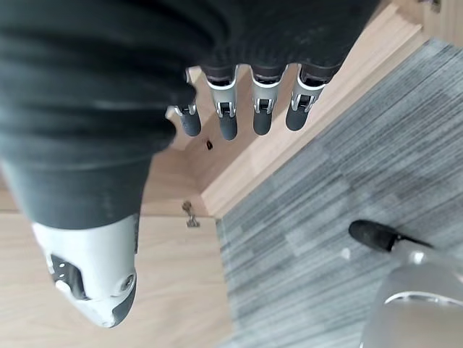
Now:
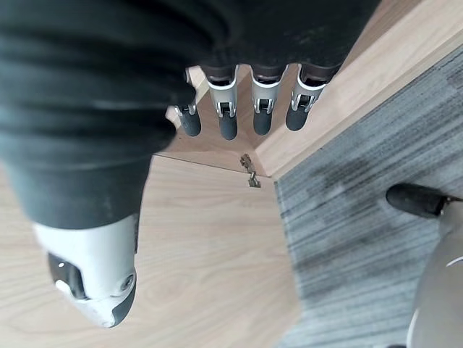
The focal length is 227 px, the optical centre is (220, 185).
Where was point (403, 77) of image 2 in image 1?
[291, 145]
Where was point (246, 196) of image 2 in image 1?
[183, 235]
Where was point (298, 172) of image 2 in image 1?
[234, 212]
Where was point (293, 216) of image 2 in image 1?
[232, 248]
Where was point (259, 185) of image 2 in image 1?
[198, 225]
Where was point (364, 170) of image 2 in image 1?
[276, 211]
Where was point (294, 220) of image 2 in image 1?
[233, 251]
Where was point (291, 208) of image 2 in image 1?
[231, 241]
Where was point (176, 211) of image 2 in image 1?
hidden
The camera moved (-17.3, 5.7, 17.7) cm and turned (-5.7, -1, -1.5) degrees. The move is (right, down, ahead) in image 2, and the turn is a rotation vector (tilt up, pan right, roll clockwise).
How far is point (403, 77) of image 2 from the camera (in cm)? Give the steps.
In image 1: (291, 145)
Lens distortion: small
Corrected for the turn = (291, 145) rotated by (5.7, 1, 1.5) degrees = (298, 123)
Parallax in x = 298 - 403 = -105 px
Pixels from centre = 298 - 220 = 78 px
Depth = (focal length * move right - pixels from centre * move ahead) / parallax = (227 * (-17.3) - 78 * 17.7) / (-105) = (-3927.1 - 1380.6) / (-105) = -5307.7 / (-105) = 50.5 cm
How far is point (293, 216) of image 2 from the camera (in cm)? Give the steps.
In image 1: (232, 248)
Lens distortion: small
Corrected for the turn = (232, 248) rotated by (5.7, 1, 1.5) degrees = (234, 225)
Parallax in x = 234 - 293 = -59 px
Pixels from centre = 234 - 220 = 14 px
Depth = (focal length * move right - pixels from centre * move ahead) / parallax = (227 * (-17.3) - 14 * 17.7) / (-59) = (-3927.1 - 247.8) / (-59) = -4174.9 / (-59) = 70.8 cm
